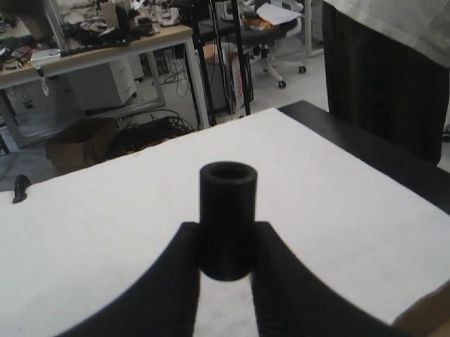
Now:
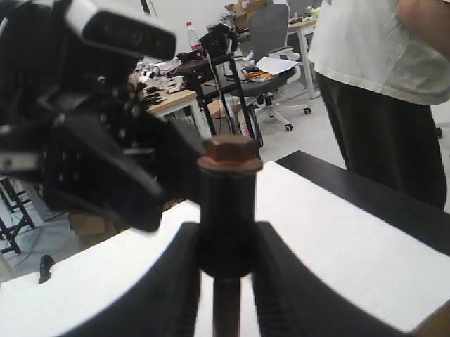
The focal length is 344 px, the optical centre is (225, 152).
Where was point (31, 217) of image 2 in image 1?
[6, 143]
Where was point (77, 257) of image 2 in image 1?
[55, 181]
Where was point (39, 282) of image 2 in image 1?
[13, 202]
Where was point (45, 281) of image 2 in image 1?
[20, 202]
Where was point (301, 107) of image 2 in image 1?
[296, 65]
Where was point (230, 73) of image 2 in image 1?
[229, 16]
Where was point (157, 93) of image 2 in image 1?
[150, 25]
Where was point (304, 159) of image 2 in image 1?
[308, 109]
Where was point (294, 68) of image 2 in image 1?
[295, 20]
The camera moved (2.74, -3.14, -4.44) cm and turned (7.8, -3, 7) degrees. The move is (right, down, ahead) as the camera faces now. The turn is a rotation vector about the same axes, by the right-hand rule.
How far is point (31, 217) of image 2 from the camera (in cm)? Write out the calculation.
Same point in image 1: (6, 143)
Lens distortion: small
Corrected for the turn = (6, 143) rotated by (-7.8, 3, -7) degrees = (32, 215)
Parallax in y = 215 − 217 = -2 px, too small to triangulate
Depth ≈ 278.7 cm
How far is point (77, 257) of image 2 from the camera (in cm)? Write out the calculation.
Same point in image 1: (55, 181)
Lens distortion: small
Corrected for the turn = (55, 181) rotated by (-7.8, 3, -7) degrees = (81, 247)
Parallax in y = 247 − 257 = -10 px
Pixels from centre = 247 − 152 = 95 px
Depth = (focal length × move down − pixels from centre × move ahead) / parallax = (344 × (-3.14) − 95 × (-4.44)) / (-10) = (-1080.16 − (-421.8)) / (-10) = -658.36 / (-10) = 65.8 cm
